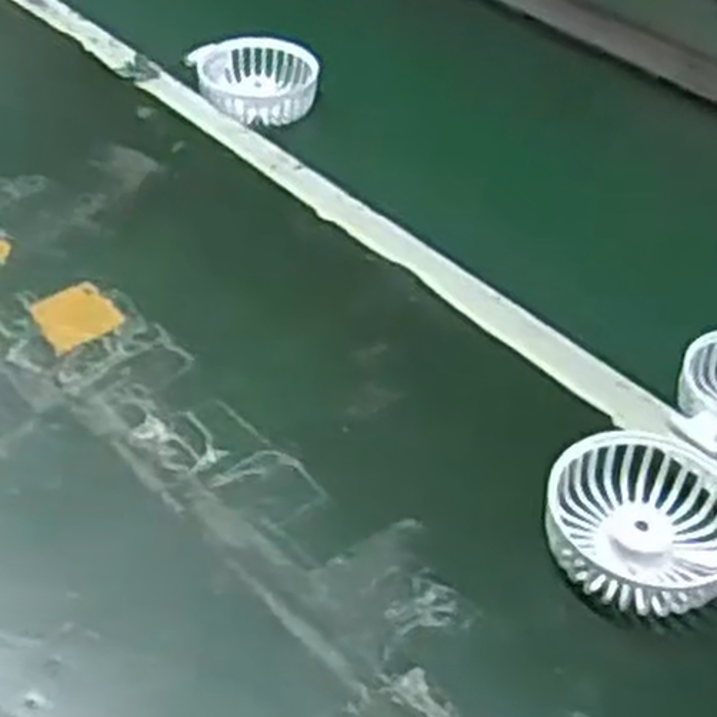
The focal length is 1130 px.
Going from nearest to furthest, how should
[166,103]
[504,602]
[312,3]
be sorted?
[504,602] < [166,103] < [312,3]

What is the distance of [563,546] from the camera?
0.501m

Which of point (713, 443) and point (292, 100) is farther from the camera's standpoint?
point (292, 100)

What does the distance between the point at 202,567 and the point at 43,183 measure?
0.328 meters

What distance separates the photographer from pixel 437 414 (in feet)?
1.967

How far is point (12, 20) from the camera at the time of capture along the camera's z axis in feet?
2.914

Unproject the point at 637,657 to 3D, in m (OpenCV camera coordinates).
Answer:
(0.121, 0.130, 0.489)

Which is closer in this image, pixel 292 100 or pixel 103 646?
pixel 103 646

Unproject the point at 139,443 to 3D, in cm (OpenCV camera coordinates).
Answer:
(-11.0, 4.3, 56.3)

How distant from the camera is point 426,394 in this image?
0.608 meters

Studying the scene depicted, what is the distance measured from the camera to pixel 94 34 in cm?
88.5

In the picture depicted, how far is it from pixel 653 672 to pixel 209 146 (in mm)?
454

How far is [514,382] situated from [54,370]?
0.247 meters

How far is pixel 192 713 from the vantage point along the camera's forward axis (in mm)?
454

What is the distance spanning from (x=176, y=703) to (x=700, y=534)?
243 mm

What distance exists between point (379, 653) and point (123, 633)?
111 mm

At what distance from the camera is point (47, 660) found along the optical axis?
1.562 ft

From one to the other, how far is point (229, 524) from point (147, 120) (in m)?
0.365

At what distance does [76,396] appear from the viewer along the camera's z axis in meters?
0.588

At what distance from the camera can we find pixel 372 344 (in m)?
0.630

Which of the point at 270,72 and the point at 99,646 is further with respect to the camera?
the point at 270,72

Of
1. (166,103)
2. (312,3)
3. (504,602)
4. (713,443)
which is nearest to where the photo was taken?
(504,602)

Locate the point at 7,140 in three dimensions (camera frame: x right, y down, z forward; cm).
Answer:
(-23.7, -14.7, 75.9)
